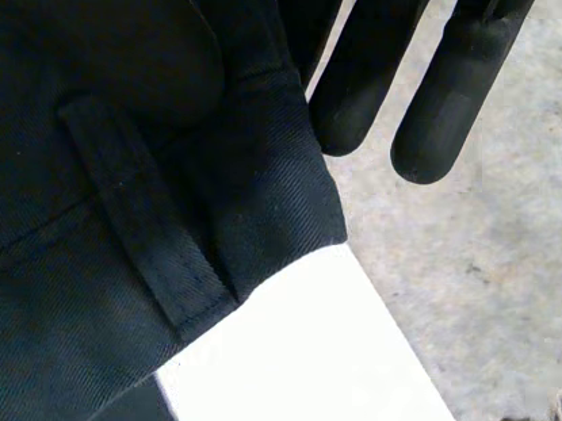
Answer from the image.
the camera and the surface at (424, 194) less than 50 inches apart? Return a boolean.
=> true
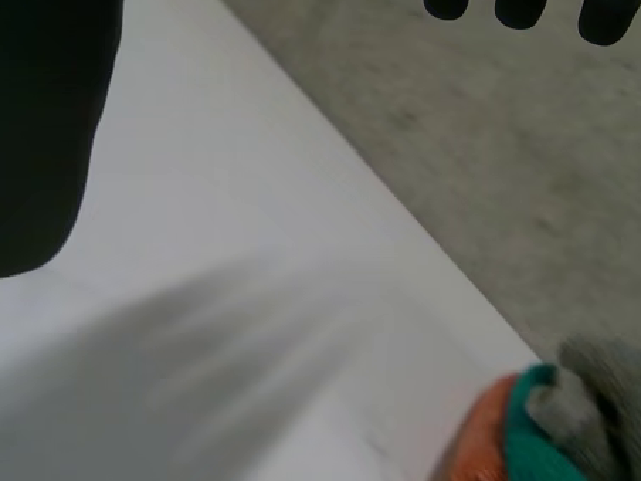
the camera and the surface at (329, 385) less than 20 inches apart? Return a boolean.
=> true
